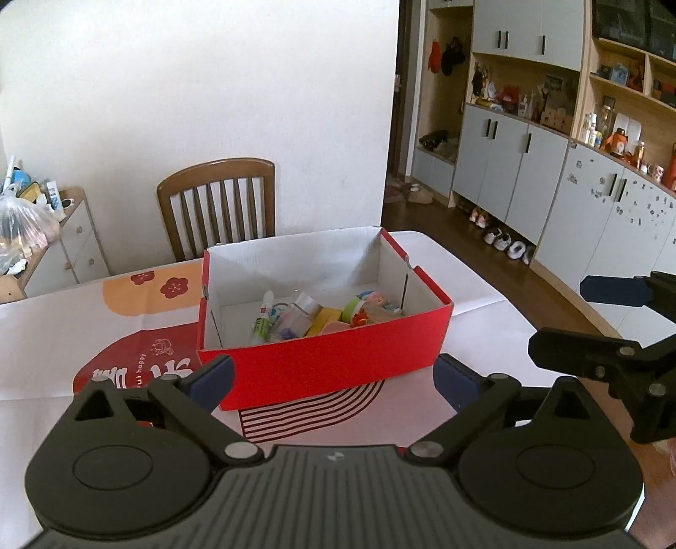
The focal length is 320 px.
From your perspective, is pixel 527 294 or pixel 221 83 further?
pixel 527 294

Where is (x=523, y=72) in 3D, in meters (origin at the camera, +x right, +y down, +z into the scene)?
(1.475, -1.615, 1.723)

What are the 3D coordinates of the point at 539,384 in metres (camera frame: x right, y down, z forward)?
(0.309, 0.156, 0.384)

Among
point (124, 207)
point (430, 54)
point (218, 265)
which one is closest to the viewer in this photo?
point (218, 265)

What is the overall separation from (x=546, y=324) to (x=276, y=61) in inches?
74.75

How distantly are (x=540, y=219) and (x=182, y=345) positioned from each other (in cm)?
218.9

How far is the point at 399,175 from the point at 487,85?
1.351 metres

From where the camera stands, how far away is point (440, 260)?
0.628m

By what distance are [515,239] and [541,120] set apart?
3.071ft

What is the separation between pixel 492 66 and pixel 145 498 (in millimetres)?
2905

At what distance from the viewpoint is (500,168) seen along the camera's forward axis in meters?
2.015

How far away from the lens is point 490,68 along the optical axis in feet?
6.310

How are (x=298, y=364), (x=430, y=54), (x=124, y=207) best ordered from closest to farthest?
1. (x=298, y=364)
2. (x=124, y=207)
3. (x=430, y=54)

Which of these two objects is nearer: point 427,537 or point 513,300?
point 427,537

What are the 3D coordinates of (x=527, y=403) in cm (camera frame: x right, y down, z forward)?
(5.9, 3.7, 7.8)

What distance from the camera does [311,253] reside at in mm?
496

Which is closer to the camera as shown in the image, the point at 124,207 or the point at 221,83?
the point at 221,83

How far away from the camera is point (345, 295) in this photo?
0.530m

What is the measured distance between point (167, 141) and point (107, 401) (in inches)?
45.87

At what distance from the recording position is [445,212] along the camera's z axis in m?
2.634

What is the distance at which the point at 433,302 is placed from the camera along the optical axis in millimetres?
379

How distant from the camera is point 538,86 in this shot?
1.696 metres

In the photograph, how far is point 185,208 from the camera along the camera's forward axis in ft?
3.568
